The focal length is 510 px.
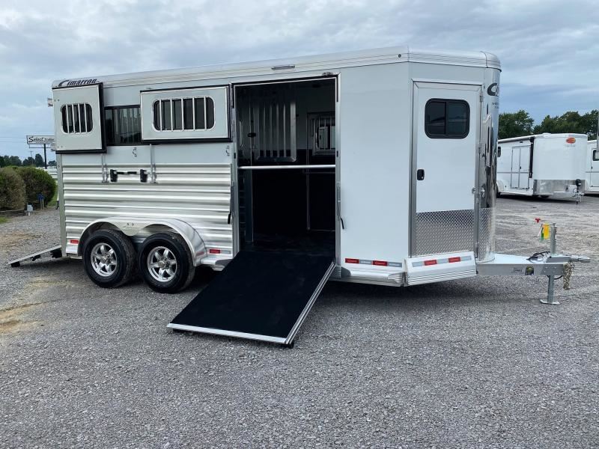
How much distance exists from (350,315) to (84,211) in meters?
3.56

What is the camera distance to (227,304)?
15.1 feet

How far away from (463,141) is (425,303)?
172 cm

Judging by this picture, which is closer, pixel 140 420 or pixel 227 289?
pixel 140 420

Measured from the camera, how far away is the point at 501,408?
10.3ft

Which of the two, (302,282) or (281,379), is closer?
(281,379)

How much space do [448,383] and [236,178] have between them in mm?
3055

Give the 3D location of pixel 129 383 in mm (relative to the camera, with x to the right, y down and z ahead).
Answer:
(-1192, 1114, 3541)

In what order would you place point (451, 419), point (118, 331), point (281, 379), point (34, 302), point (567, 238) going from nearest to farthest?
point (451, 419), point (281, 379), point (118, 331), point (34, 302), point (567, 238)

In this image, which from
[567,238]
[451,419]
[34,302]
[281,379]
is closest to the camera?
[451,419]

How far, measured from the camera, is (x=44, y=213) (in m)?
15.4

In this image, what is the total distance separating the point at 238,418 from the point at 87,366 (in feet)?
4.81

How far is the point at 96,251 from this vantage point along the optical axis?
236 inches

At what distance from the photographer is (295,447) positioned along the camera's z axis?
9.04 feet

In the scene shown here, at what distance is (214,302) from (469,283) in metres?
3.23

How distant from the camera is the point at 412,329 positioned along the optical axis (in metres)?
4.56

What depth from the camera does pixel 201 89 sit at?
17.9ft

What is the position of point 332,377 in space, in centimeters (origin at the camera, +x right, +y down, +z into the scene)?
(23, 109, 360)

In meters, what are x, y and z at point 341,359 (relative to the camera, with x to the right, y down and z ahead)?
(0.33, 1.04, 3.90)

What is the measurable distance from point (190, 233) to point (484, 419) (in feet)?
11.7

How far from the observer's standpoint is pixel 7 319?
5059 mm

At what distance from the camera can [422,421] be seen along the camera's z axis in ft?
9.81

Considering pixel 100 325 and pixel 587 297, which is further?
pixel 587 297
